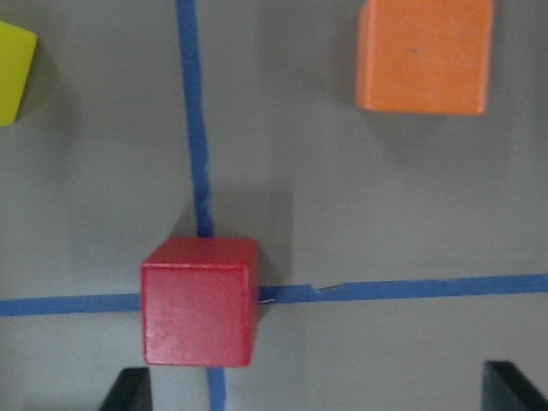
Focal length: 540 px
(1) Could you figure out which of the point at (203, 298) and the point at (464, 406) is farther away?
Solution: The point at (464, 406)
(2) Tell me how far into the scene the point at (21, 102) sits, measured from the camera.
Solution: 28.2 cm
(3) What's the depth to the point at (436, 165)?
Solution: 27.6 cm
